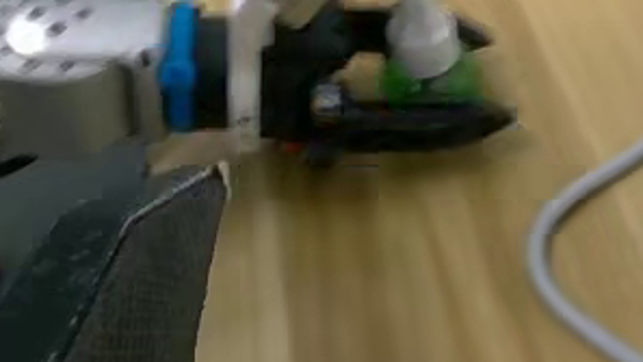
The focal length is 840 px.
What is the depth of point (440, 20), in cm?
36.7
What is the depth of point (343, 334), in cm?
32.3
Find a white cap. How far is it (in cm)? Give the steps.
Location: (421, 31)
Opposite edges: (389, 31), (455, 20)
Apparent size = sqrt((455 - 389)^2 + (31 - 20)^2) = 67 px
Real size: about 3.0 cm
Depth = focal length * real size / apparent size = 840 * 3.0 / 67 = 37.6 cm
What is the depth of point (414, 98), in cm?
37.5
